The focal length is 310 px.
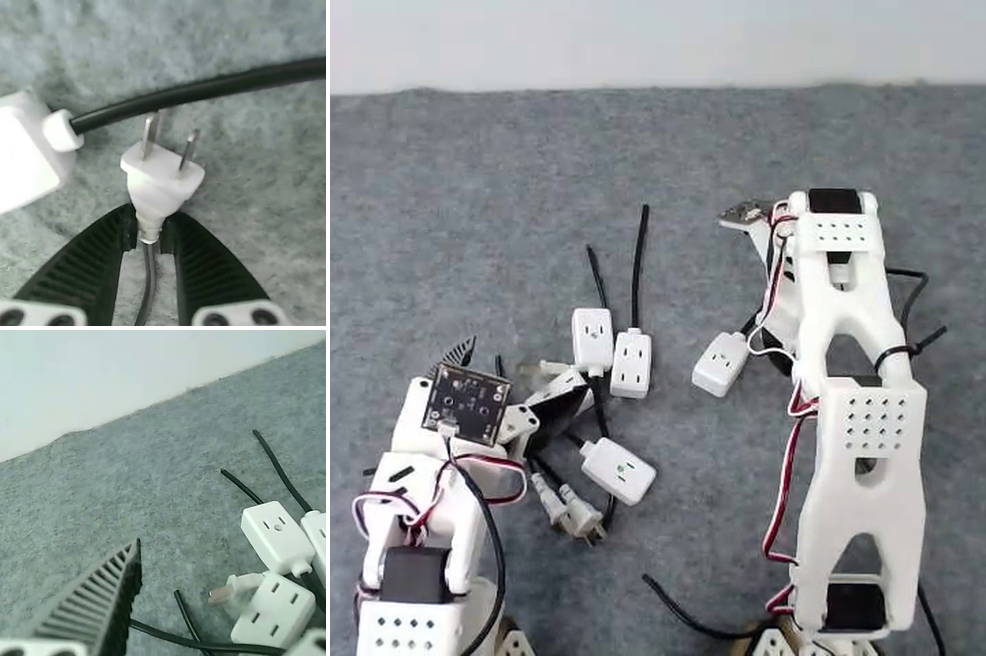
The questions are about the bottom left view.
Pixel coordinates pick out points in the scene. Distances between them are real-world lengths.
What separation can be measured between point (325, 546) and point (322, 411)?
6.75 inches

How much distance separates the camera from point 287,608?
0.170 metres

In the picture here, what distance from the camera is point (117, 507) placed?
298mm

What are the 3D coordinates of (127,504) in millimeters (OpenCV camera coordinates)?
(-34, 11, 297)

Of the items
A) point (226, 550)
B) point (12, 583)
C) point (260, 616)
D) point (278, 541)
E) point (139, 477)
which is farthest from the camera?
point (139, 477)

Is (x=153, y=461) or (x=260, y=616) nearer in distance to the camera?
(x=260, y=616)

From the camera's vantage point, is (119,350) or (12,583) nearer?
(12,583)

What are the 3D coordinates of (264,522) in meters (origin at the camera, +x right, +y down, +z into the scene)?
(0.069, 0.020, 0.205)

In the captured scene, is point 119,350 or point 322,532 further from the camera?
point 119,350

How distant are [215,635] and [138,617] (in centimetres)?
5.5

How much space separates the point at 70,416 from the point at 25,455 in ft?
0.276

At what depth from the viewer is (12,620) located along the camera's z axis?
24.6 centimetres

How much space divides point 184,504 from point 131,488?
0.067 metres

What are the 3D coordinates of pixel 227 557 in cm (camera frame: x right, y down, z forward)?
(4.7, 4.7, 22.2)

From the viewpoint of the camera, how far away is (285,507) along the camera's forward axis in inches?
9.45

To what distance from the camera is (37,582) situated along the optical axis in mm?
265

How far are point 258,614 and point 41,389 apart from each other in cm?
36.5

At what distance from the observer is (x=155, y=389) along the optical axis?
0.425 m

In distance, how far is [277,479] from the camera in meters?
0.263

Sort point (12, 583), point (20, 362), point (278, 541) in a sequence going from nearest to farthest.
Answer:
point (278, 541) < point (12, 583) < point (20, 362)

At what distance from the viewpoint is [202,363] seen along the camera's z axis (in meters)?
0.416

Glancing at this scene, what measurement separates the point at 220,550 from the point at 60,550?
0.480 feet

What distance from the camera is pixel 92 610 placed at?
8.5 centimetres
